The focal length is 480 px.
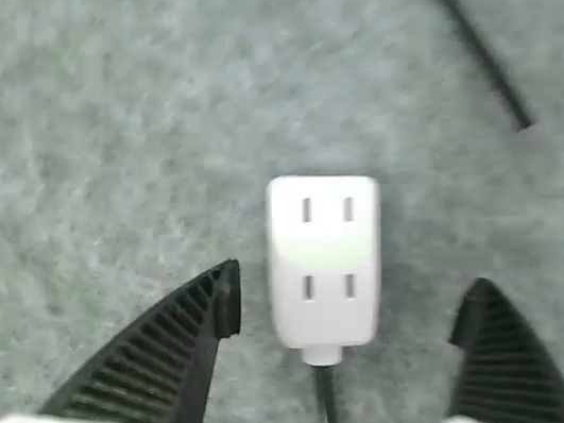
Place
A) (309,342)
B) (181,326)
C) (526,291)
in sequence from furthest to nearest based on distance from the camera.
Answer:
(526,291)
(309,342)
(181,326)

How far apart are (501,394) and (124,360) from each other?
0.07m

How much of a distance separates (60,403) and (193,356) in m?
0.03

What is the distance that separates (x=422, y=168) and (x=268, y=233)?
0.185ft

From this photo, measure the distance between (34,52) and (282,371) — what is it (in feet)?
0.41

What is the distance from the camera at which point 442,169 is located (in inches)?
6.36

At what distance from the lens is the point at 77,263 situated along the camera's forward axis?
14.7cm

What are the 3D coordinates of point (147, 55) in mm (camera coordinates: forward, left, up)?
(152, 43, 50)

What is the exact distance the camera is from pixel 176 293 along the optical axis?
0.11 m

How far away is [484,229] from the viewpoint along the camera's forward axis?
0.533 ft

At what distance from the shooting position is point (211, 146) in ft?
0.50

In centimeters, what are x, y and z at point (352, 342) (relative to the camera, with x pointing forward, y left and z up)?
(14.2, -2.1, -3.9)

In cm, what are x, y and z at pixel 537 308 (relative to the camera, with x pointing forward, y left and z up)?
(16.4, -8.7, -3.3)

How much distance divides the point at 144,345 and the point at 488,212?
12.1 cm

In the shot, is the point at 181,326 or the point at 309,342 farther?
the point at 309,342

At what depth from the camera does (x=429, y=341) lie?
0.522 ft

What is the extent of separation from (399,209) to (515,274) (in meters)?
0.05

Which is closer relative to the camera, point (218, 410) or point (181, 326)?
point (181, 326)

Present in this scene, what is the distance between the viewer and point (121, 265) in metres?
0.15

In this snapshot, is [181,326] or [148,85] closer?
[181,326]

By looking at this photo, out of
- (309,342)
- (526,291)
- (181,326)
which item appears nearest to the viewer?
(181,326)

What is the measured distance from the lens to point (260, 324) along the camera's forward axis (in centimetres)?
15.3

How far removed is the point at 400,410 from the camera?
0.516 feet
